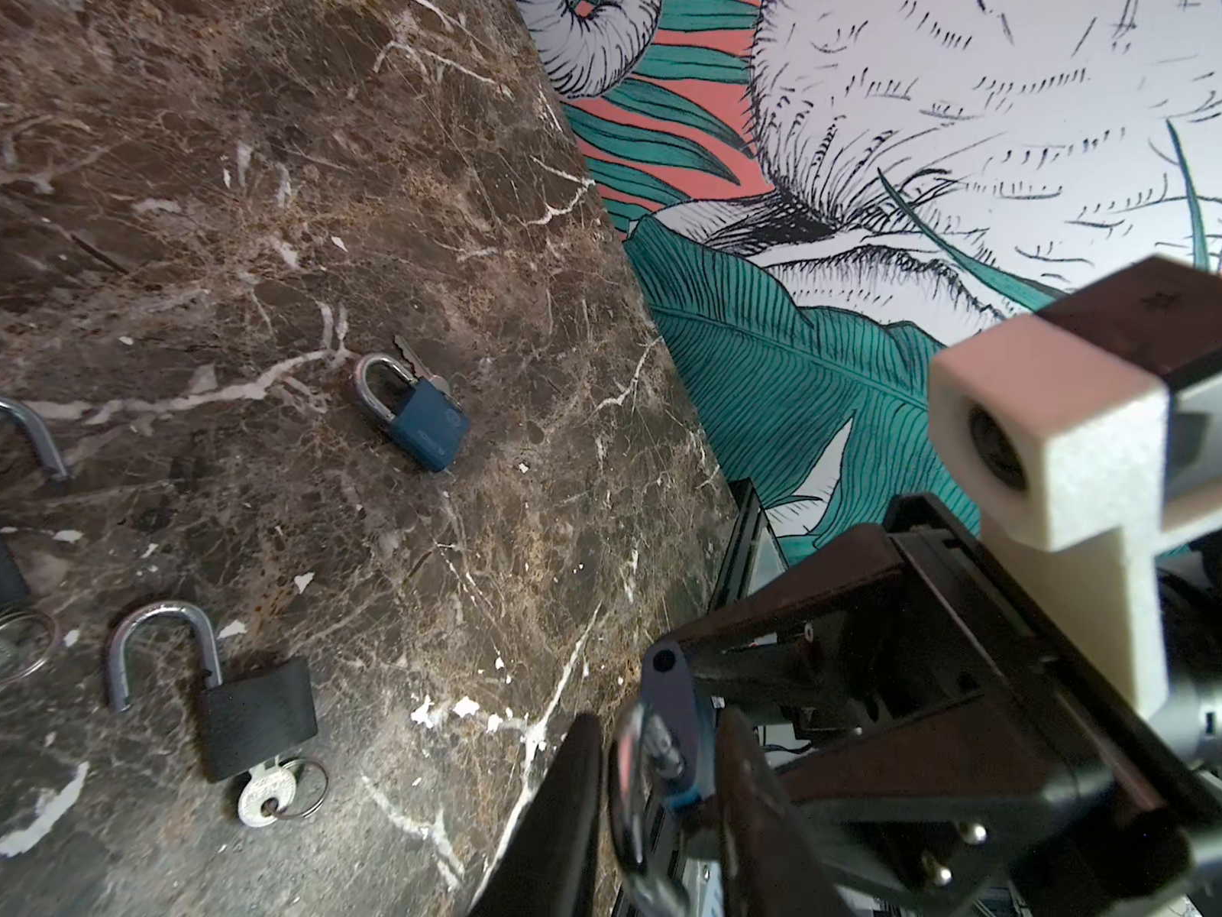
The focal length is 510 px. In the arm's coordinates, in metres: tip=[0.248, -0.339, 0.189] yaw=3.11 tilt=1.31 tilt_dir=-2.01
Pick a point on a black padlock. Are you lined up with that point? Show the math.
Black padlock: at (257, 714)
Spot straight below the gripper: (207, 791)
Error right in the picture ~ 0.001 m
Error up in the picture ~ 0.021 m
Picture right, in the arm's axes = (cos(yaw), sin(yaw)) = (cos(3.11), sin(3.11)) = (-1.000, 0.032)
Picture up, in the arm's axes = (-sin(yaw), cos(yaw)) = (-0.032, -1.000)
Move = error right * picture right + error up * picture up = 0.001 * (-1.000, 0.032) + 0.021 * (-0.032, -1.000) = (-0.002, -0.021) m
Goal = tip + move = (0.248, -0.339) + (-0.002, -0.021) = (0.246, -0.360) m
Length of the move = sqrt((-0.002)**2 + (-0.021)**2) = 0.021 m
Lined up (within 0.02 m)? 0.021 >= 0.02, so no
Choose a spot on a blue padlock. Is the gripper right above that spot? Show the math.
Blue padlock: at (430, 425)
Spot straight below the gripper: (207, 791)
Error right in the picture ~ 0.029 m
Error up in the picture ~ 0.155 m
Picture right, in the arm's axes = (cos(yaw), sin(yaw)) = (cos(3.11), sin(3.11)) = (-1.000, 0.032)
Picture up, in the arm's axes = (-sin(yaw), cos(yaw)) = (-0.032, -1.000)
Move = error right * picture right + error up * picture up = 0.029 * (-1.000, 0.032) + 0.155 * (-0.032, -1.000) = (-0.034, -0.154) m
Goal = tip + move = (0.248, -0.339) + (-0.034, -0.154) = (0.214, -0.493) m
Length of the move = sqrt((-0.034)**2 + (-0.154)**2) = 0.158 m
Lined up (within 0.02 m)? 0.158 >= 0.02, so no
